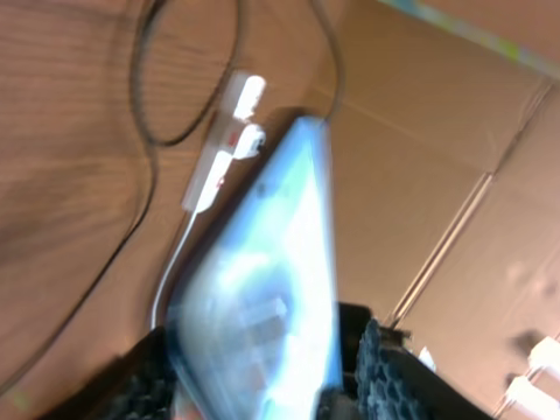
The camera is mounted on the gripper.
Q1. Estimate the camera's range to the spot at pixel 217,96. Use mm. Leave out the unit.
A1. 473

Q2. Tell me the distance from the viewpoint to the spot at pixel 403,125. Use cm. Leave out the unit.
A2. 82.3

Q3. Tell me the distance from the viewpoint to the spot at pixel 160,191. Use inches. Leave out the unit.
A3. 18.1

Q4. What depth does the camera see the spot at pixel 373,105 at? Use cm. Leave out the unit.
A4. 83.2

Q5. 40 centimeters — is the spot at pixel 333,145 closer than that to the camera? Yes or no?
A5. No

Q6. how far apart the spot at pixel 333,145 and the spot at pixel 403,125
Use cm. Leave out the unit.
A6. 15.6

